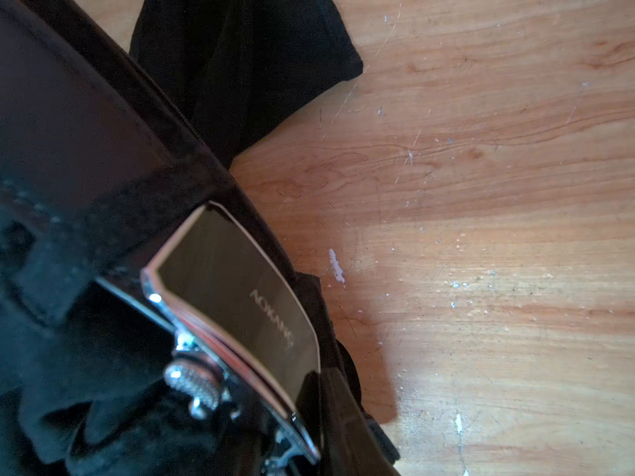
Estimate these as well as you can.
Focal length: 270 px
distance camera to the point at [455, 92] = 0.218 meters.
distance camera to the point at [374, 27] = 0.231 meters.
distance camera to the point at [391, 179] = 0.223 meters.
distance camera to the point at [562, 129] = 0.205 meters.
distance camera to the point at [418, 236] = 0.218 meters.
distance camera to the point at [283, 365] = 0.067 meters.
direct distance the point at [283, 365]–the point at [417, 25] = 0.266 meters.
